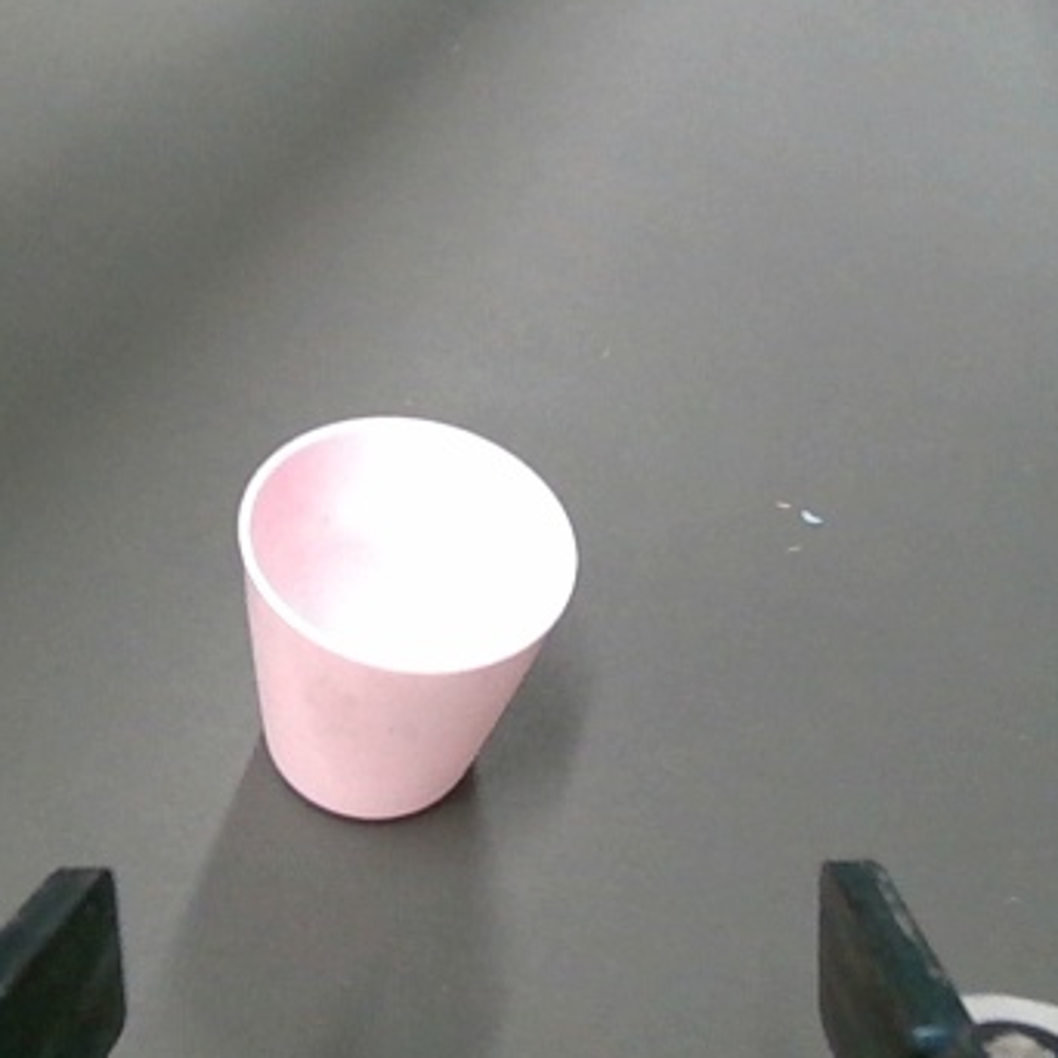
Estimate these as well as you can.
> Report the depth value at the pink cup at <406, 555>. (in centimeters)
31.3 centimeters
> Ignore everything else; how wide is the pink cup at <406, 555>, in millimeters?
70 millimeters
